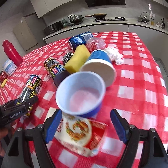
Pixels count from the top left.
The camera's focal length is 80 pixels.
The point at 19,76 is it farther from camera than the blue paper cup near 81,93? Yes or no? yes
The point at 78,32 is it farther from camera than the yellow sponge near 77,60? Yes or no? yes
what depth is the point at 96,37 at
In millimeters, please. around 404 millimeters
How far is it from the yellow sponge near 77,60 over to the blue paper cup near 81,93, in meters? around 0.074 meters
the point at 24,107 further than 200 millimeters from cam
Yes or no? no
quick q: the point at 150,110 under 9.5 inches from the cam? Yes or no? yes
